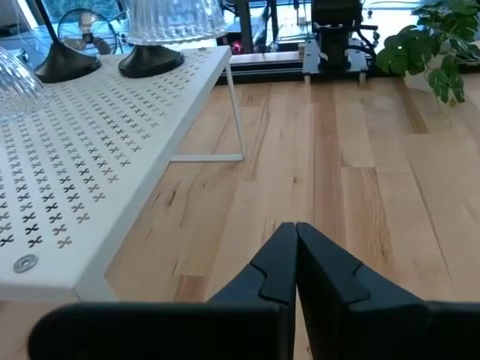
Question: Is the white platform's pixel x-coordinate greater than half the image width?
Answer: No.

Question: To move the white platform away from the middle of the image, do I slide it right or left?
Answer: Left.

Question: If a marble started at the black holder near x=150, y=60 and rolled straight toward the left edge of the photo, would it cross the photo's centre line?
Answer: No.

